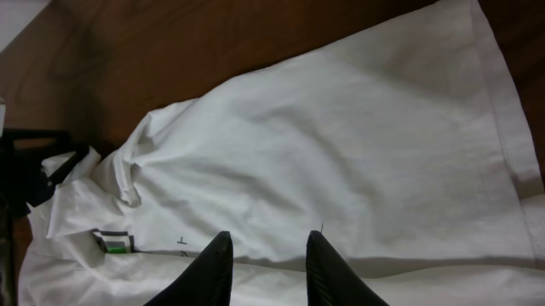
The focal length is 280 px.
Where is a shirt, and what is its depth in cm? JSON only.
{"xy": [341, 153], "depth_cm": 22.0}
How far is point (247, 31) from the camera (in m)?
0.259
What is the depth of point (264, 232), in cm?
25.1
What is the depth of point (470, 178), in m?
0.181
